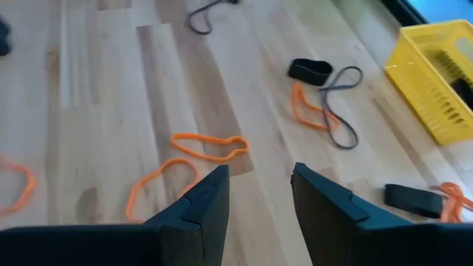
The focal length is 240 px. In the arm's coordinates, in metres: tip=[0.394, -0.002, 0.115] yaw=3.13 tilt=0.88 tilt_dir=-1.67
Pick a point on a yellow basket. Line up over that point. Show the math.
Yellow basket: at (417, 69)
Spot straight below the gripper: (238, 221)
Gap right in the picture ≈ 0.207 m
Gap up in the picture ≈ 0.166 m
Picture right, in the arm's axes = (cos(yaw), sin(yaw)) = (cos(3.13), sin(3.13)) = (-1.000, 0.012)
Picture up, in the arm's axes = (-sin(yaw), cos(yaw)) = (-0.012, -1.000)
Move = gap right × picture right + gap up × picture up = 0.207 × (-1.000, 0.012) + 0.166 × (-0.012, -1.000) = (-0.209, -0.164) m
Goal = tip + move = (0.394, -0.002) + (-0.209, -0.164) = (0.185, -0.166) m
Length of the move = √((-0.209)² + (-0.164)²) = 0.266 m
Lined up to begin with (within 0.02 m)? 0.266 ≥ 0.02, so no
